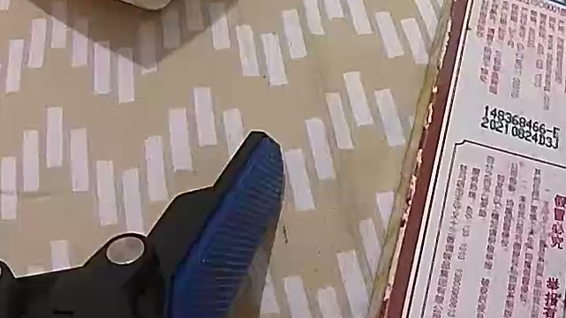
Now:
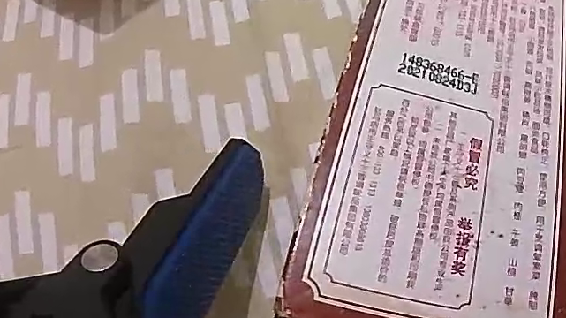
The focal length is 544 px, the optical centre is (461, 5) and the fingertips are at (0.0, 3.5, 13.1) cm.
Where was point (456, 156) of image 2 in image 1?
[542, 215]
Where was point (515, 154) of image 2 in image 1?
out of view
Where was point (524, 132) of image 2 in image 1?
out of view
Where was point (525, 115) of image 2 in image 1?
out of view
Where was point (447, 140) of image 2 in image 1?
[532, 198]
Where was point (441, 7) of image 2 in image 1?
[519, 55]
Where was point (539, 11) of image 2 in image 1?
out of view
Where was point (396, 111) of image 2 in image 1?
[482, 169]
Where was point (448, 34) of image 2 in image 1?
[526, 85]
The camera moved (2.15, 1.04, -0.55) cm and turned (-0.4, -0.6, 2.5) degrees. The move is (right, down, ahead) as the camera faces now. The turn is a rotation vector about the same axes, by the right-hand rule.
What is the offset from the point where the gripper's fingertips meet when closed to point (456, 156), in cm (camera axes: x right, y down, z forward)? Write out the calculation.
In image 1: (542, 215)
Lens distortion: large, but it has little effect on this depth
With the camera's turn undone = (542, 215) rotated by (0.4, 0.6, -2.5) degrees = (557, 207)
Disparity in x = 557 - 456 = 101 px
Pixels from centre = 557 - 461 = 96 px
Depth = (focal length * move right - pixels from centre * move ahead) / disparity = (544 * 2.15 - 96 * (-0.55)) / 101 = (1169.6 - (-52.8)) / 101 = 1222.4 / 101 = 12.1 cm
Right of the camera = (x - centre x) * depth / focal length = (456 - 461) * 12.1 / 544 = -0.1 cm
Down from the camera = (y - centre y) * depth / focal length = (156 - 5) * 12.1 / 544 = 3.4 cm
From the fingertips = (right, down, depth) - fingertips = (-0.1, 3.4, 12.1) - (0.0, 3.5, 13.1) = (-0.1, -0.1, -1.0) cm
Between the fingers? yes
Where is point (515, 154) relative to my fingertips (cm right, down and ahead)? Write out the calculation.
In image 1: out of view, so can't triangulate
Depth by eye ~ 11.9 cm
Right of the camera = (x - centre x) * depth / focal length = (515 - 461) * 11.9 / 544 = 1.2 cm
Down from the camera = (y - centre y) * depth / focal length = (154 - 5) * 11.9 / 544 = 3.3 cm
From the fingertips = (right, down, depth) - fingertips = (1.2, 3.3, 11.9) - (0.0, 3.5, 13.1) = (1.2, -0.2, -1.2) cm
Between the fingers? yes
